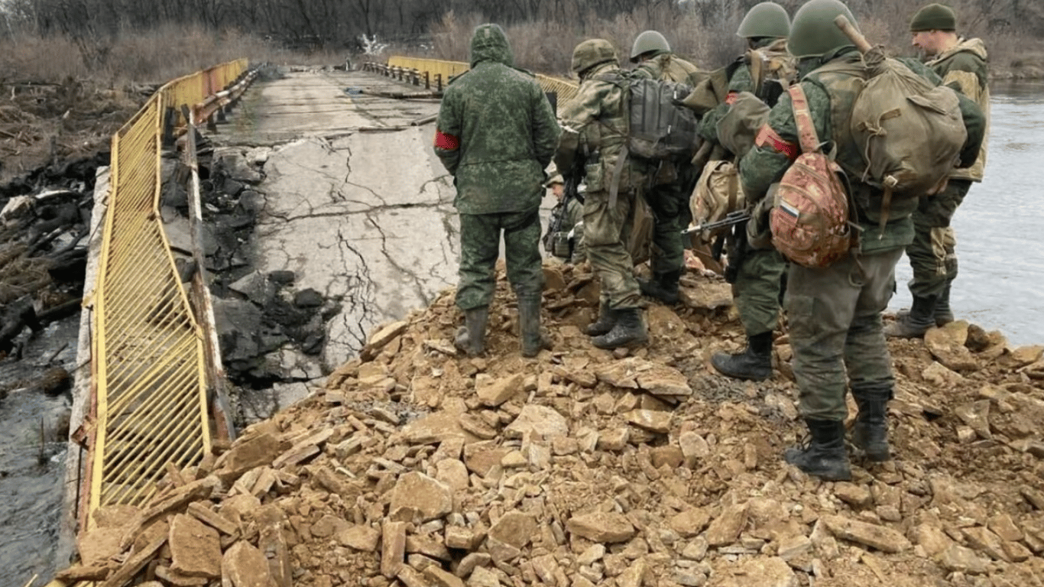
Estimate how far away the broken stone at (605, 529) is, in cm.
272.3
